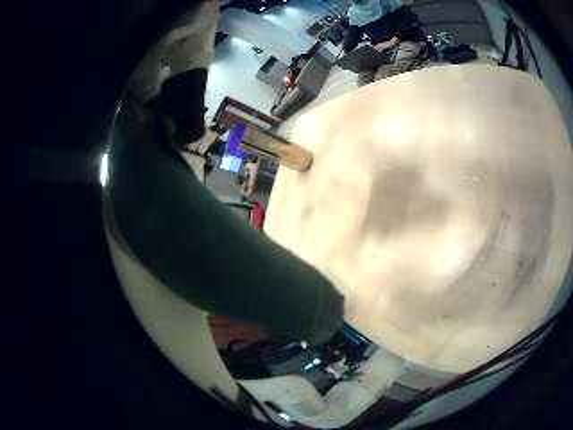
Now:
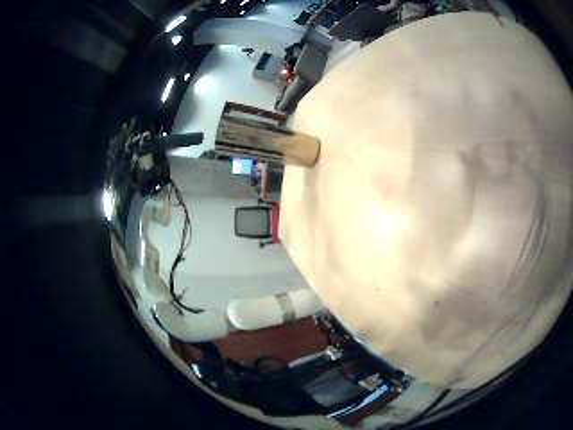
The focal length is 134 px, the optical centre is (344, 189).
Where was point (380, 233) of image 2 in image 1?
[345, 213]
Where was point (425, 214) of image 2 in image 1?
[369, 200]
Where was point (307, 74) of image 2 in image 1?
[306, 86]
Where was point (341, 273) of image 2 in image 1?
[318, 246]
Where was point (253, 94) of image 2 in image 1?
[252, 94]
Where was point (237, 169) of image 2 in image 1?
[226, 164]
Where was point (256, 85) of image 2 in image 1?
[257, 86]
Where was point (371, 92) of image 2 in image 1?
[352, 127]
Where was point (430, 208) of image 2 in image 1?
[372, 197]
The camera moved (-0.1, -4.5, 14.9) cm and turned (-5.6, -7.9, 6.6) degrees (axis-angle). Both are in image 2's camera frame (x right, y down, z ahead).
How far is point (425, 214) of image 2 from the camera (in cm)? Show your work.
In image 1: (369, 200)
Lens distortion: too large to triangulate
Depth by eye ≈ 15.7 cm
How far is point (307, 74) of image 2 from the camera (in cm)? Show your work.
In image 1: (306, 86)
Lens distortion: too large to triangulate
Depth by eye ≈ 189.4 cm
